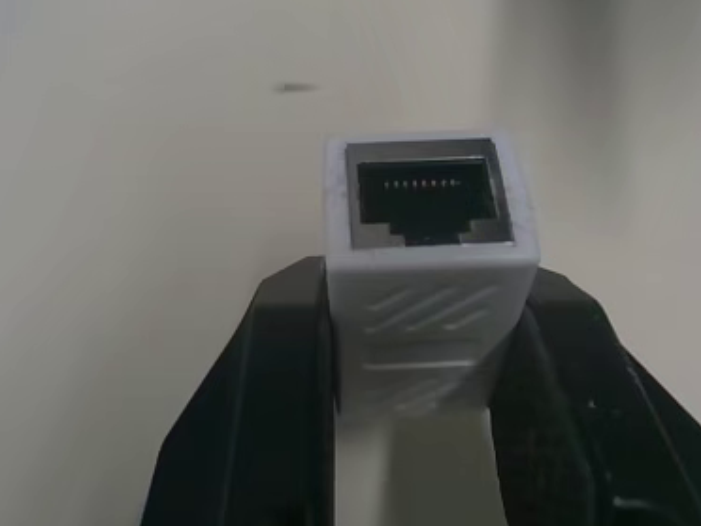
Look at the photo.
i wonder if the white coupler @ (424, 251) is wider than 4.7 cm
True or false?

False.

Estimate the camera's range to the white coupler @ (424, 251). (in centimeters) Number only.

7.4

